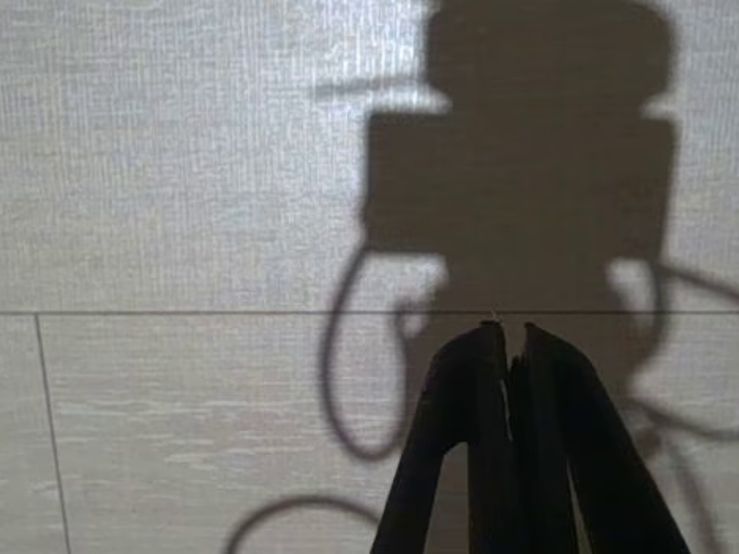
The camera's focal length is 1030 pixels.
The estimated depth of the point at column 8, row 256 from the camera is 46.0 cm.
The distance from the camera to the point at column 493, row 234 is 44.6 cm.
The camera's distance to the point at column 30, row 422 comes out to 47.8 cm.
